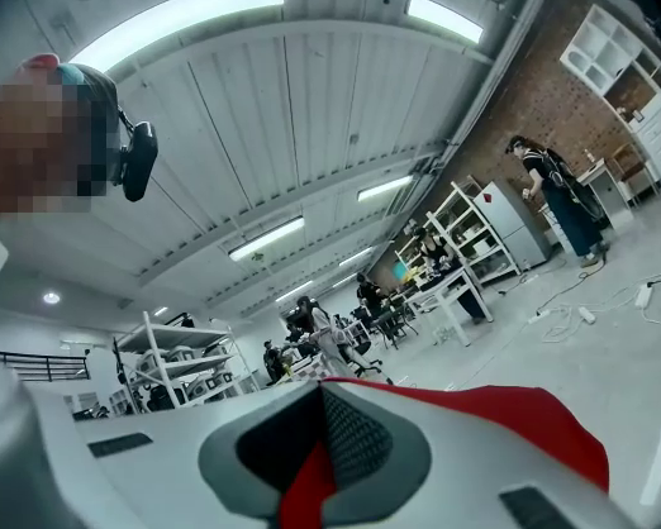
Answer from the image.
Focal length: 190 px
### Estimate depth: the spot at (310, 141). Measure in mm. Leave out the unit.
2111

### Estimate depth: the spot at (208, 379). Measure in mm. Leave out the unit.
1907

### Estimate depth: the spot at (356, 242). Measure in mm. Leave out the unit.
5164

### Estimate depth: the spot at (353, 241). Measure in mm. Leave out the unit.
5069

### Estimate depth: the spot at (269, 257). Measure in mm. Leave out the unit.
3897

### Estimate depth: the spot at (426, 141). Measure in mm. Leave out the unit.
3196

